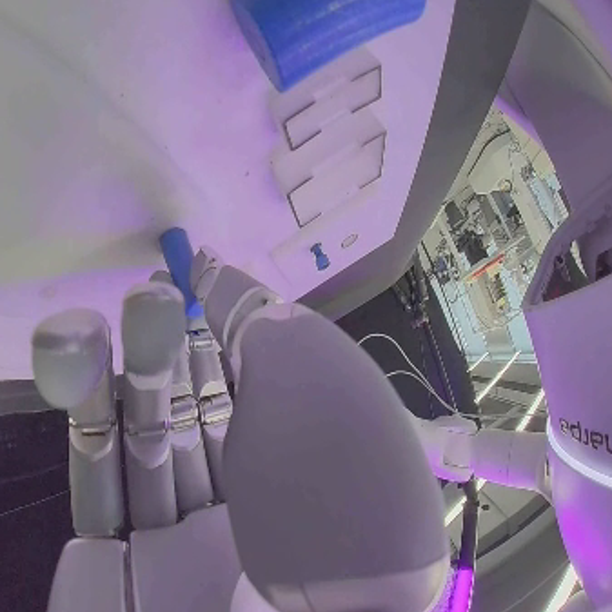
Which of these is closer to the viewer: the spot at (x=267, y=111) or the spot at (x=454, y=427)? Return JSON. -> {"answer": "spot at (x=267, y=111)"}
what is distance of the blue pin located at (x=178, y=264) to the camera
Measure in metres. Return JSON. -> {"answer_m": 0.121}
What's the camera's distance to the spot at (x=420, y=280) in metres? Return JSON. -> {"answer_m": 0.773}
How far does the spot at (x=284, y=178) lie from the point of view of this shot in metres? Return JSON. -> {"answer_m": 0.137}
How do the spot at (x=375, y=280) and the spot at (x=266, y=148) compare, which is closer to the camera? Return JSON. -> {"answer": "spot at (x=266, y=148)"}
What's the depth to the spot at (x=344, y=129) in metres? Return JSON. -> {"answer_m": 0.127}
